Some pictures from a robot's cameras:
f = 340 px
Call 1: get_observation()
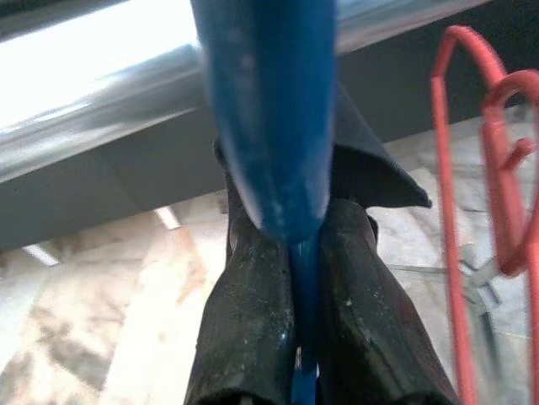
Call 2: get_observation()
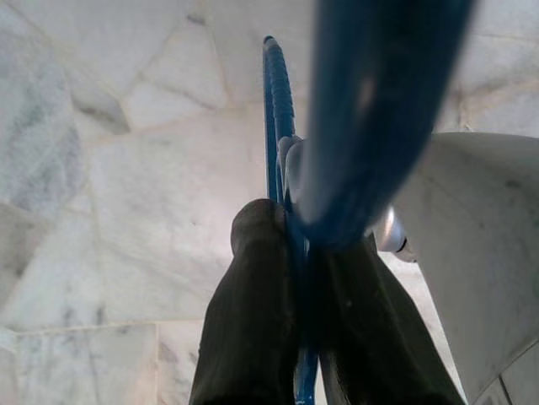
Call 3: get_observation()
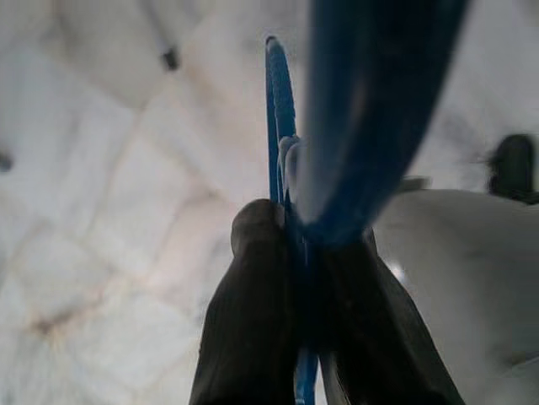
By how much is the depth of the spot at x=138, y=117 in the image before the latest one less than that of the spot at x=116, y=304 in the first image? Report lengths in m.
0.288 m
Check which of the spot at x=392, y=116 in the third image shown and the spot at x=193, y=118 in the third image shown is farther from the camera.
The spot at x=193, y=118 in the third image shown
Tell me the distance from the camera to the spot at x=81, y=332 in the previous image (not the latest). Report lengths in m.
0.776 m
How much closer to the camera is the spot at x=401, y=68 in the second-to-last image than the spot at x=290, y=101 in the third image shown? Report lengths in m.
0.050 m
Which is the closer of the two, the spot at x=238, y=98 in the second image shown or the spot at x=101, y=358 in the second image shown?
The spot at x=238, y=98 in the second image shown
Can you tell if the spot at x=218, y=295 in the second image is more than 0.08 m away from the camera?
No
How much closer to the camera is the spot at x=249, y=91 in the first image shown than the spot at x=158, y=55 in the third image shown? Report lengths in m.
0.537 m
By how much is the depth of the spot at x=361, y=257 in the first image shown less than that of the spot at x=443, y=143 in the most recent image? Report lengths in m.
0.496 m
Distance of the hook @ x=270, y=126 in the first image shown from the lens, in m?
0.066 m
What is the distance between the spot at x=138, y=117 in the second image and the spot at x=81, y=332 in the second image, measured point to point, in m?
0.507 m
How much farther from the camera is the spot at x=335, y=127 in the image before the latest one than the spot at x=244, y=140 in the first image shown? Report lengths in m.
0.024 m
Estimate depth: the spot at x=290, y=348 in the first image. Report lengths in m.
0.058 m
